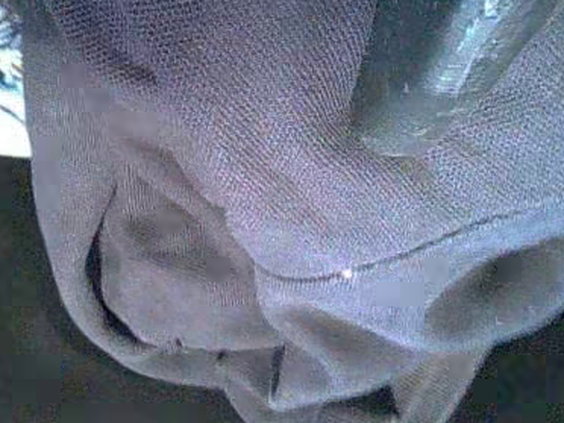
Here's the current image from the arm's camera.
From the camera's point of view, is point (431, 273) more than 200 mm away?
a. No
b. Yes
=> a. No
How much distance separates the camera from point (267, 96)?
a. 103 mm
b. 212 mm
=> a. 103 mm
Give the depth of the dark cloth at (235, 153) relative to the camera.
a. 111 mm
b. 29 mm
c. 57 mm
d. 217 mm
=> a. 111 mm
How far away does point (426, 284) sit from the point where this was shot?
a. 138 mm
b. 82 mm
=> a. 138 mm
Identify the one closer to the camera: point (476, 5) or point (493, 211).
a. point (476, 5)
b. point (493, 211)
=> a. point (476, 5)
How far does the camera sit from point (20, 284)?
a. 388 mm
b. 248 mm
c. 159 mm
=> b. 248 mm
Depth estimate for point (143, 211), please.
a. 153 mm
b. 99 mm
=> a. 153 mm
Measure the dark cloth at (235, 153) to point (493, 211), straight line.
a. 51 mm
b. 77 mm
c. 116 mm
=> a. 51 mm
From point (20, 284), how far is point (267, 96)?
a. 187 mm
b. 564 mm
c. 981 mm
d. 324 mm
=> a. 187 mm
